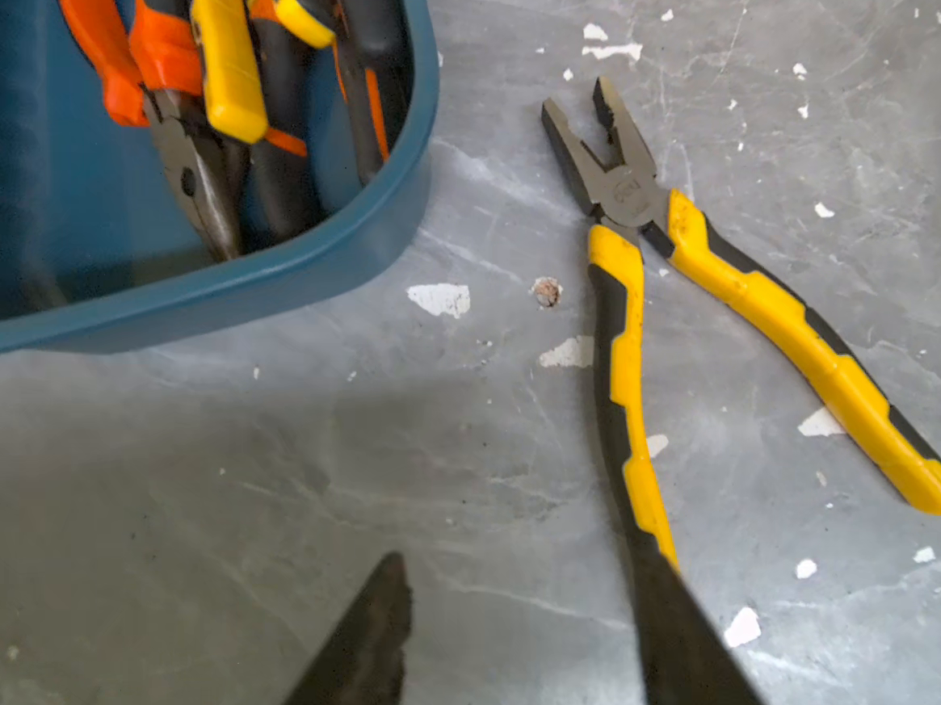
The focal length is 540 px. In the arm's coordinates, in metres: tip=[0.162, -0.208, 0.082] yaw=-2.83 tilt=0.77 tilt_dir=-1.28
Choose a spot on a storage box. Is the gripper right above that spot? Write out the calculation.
Storage box: at (87, 320)
Spot straight below the gripper: (509, 529)
Offset right in the picture ≈ -0.088 m
Offset up in the picture ≈ 0.045 m
Picture right, in the arm's axes = (cos(yaw), sin(yaw)) = (cos(-2.83), sin(-2.83)) = (-0.952, -0.307)
Picture up, in the arm's axes = (-sin(yaw), cos(yaw)) = (0.307, -0.952)
Move = offset right × picture right + offset up × picture up = -0.088 × (-0.952, -0.307) + 0.045 × (0.307, -0.952) = (0.098, -0.016) m
Target = tip + move = (0.162, -0.208) + (0.098, -0.016) = (0.260, -0.224) m
Distance to move = √(0.098² + (-0.016)²) = 0.099 m
Lined up (within 0.02 m)? 0.099 ≥ 0.02, so no
